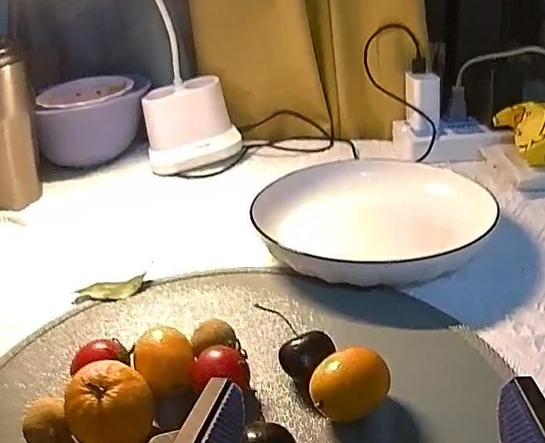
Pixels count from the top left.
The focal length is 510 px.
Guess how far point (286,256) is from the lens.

Around 310 mm

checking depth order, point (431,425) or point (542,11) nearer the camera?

Point (431,425)

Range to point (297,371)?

Around 239 mm

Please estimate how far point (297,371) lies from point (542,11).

Around 546 mm

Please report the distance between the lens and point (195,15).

Around 544 mm

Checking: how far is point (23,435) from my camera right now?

Around 211 mm

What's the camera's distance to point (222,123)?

Around 570 mm

